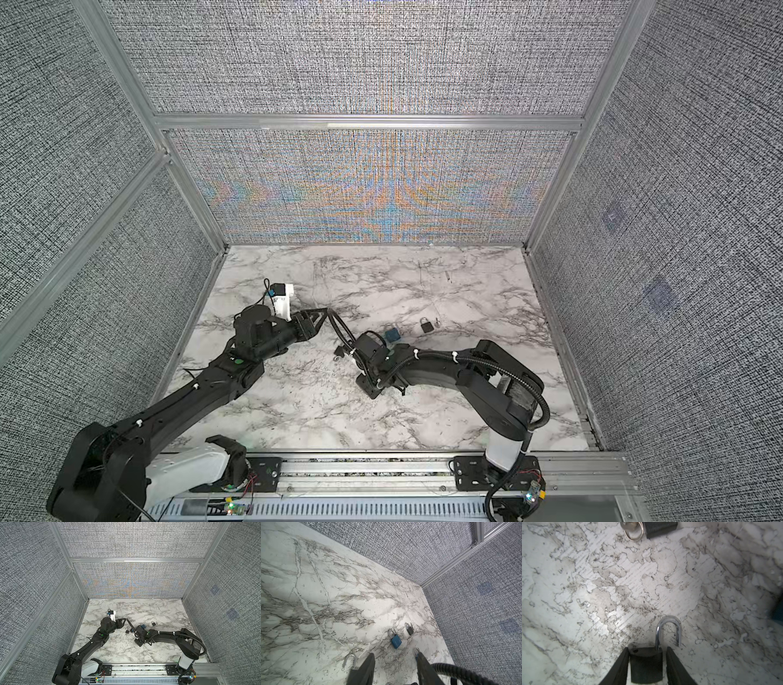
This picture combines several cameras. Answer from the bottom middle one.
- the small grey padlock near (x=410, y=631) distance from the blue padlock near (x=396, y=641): 0.110 m
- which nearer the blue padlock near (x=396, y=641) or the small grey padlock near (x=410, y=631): the blue padlock
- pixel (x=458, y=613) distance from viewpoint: 0.674 m
